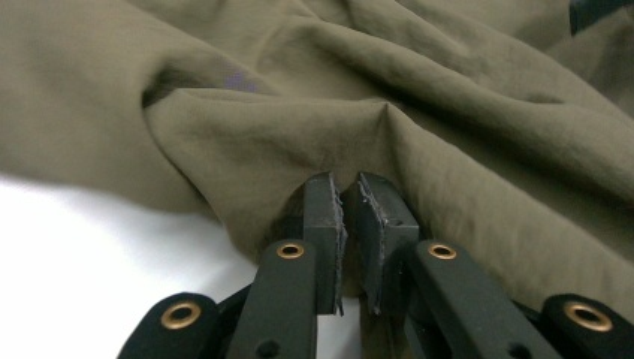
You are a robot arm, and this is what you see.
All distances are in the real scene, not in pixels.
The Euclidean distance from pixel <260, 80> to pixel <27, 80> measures 0.103m.
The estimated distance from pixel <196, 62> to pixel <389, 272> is 0.115m.
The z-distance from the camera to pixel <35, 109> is 0.136m.
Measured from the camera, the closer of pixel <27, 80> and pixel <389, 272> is pixel <389, 272>.
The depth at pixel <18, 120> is 0.134m.
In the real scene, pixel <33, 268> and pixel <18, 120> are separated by 0.063m, point to point.
